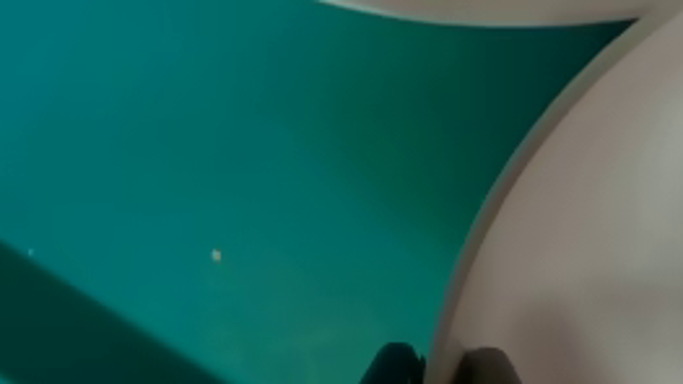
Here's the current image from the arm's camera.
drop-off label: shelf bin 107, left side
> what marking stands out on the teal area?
a tiny pale speck
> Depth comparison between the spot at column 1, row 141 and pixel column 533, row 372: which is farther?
the spot at column 1, row 141
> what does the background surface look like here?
it's a plain teal surface with darker shadowy areas on it.
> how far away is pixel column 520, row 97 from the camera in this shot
124 mm
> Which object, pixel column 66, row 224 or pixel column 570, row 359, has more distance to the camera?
pixel column 66, row 224
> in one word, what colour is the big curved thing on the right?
white
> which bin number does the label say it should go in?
the label says it should go in bin 107.
